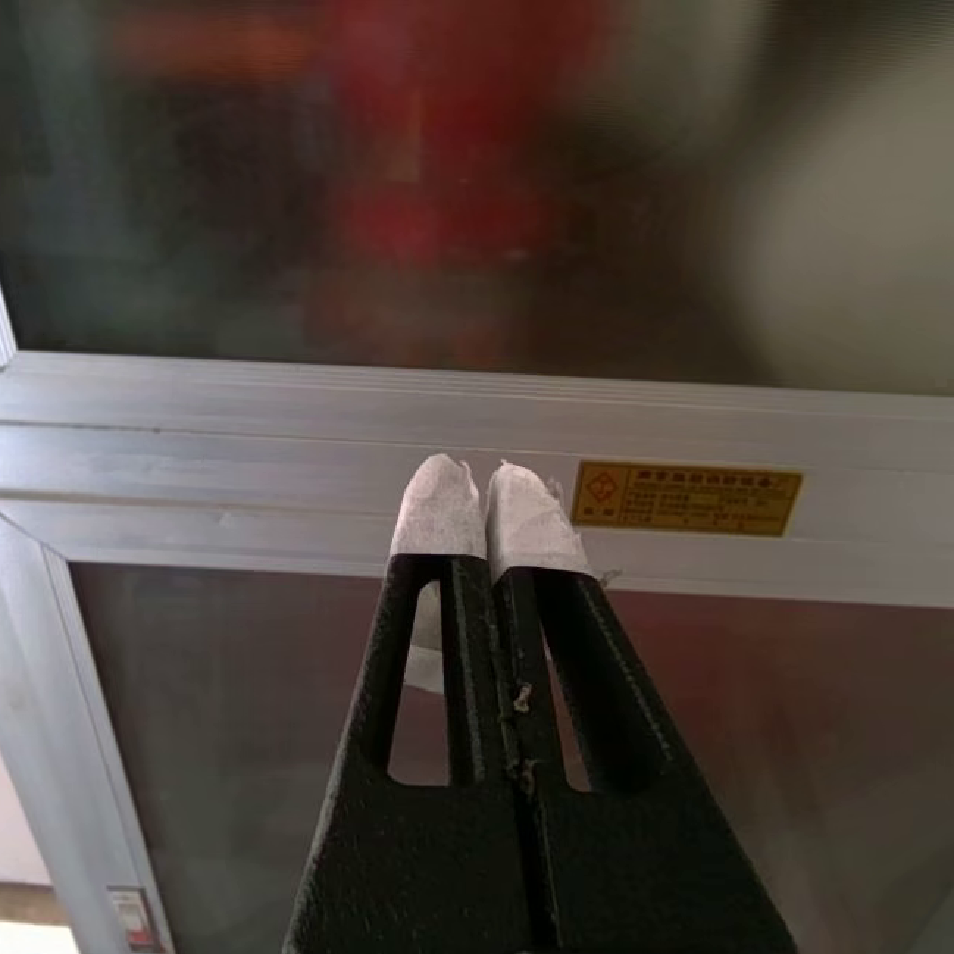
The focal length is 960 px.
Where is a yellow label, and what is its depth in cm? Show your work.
Pixel: (685, 500)
Opposite edges: (571, 492), (795, 505)
Apparent span = √((795 − 571)² + (505 − 492)²) = 224 px
True span ≈ 9.4 cm
Depth = focal length × true span / apparent span = 960 × 9.4 / 224 = 40.3 cm
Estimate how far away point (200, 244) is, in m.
0.35
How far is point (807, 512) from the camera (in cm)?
39.9
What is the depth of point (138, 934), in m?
0.68
